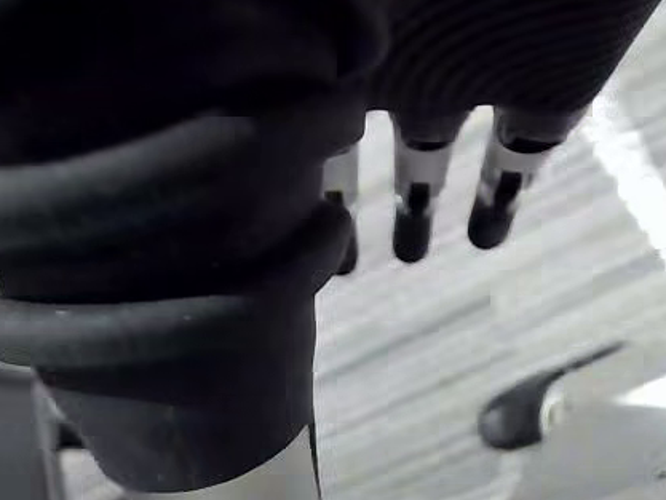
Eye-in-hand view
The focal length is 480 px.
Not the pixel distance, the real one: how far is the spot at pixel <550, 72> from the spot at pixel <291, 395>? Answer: 7.4cm.
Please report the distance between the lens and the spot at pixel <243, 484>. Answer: 7.0cm.
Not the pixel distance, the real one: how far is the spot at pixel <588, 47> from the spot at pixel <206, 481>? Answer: 9.5cm.
